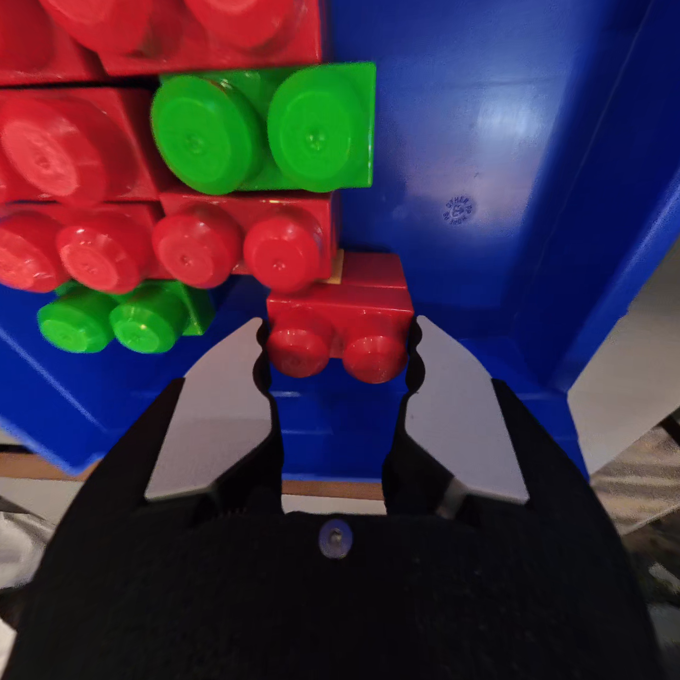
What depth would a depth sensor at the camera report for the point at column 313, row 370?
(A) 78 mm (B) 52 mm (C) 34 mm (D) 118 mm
(D)
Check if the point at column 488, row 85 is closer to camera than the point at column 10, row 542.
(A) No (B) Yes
(B)
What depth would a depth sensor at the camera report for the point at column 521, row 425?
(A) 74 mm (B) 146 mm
(A)
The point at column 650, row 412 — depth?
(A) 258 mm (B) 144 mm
(A)
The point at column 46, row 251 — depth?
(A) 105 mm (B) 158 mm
(A)
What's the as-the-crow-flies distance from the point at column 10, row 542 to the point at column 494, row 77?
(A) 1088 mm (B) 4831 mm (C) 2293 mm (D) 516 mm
(A)
